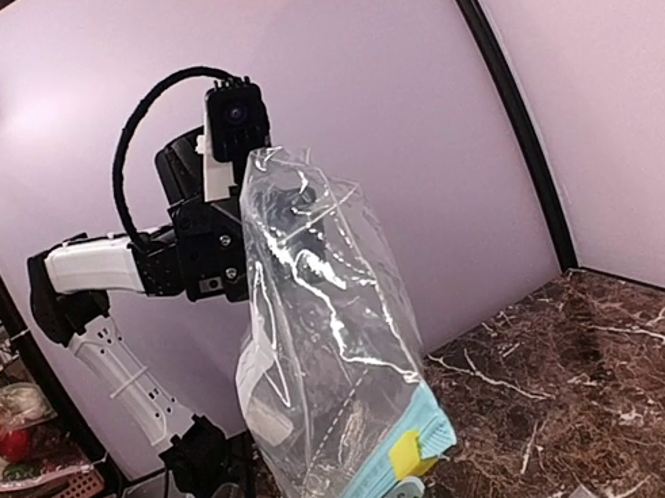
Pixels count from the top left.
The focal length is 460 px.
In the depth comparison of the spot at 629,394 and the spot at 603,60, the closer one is the spot at 629,394.
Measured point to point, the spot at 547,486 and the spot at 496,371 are 0.256 metres apart.
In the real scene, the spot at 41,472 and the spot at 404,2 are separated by 1.110 metres, point to point.
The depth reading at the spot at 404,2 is 0.783 metres.
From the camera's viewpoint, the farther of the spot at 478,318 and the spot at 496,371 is the spot at 478,318.
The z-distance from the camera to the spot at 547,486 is 0.405 metres.
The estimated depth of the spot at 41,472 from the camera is 0.674 metres.
